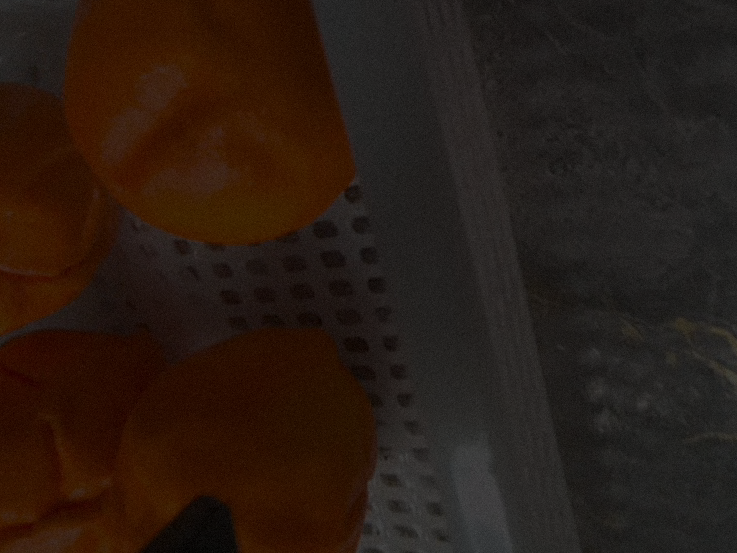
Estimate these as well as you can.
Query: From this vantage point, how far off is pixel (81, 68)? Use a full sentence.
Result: The distance between the camera and pixel (81, 68) comes out to 15.7 cm.
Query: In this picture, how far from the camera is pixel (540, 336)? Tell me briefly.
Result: Pixel (540, 336) lies at roughly 20.8 cm from the camera.
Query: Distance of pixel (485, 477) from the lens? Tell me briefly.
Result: The image puts pixel (485, 477) at a depth of 11.4 cm.
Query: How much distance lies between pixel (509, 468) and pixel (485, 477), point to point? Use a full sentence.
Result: Taking depth into account, pixel (509, 468) and pixel (485, 477) are 0.4 cm apart.
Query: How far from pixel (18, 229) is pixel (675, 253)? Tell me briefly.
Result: The distance separating pixel (675, 253) and pixel (18, 229) is roughly 18.3 cm.
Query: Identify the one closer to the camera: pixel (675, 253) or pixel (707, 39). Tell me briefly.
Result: Depth-wise, of pixel (675, 253) and pixel (707, 39), the nearer is pixel (707, 39).
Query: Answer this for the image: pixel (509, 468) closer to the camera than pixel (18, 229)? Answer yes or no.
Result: yes
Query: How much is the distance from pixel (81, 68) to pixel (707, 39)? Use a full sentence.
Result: The direct distance between pixel (81, 68) and pixel (707, 39) works out to 14.2 cm.
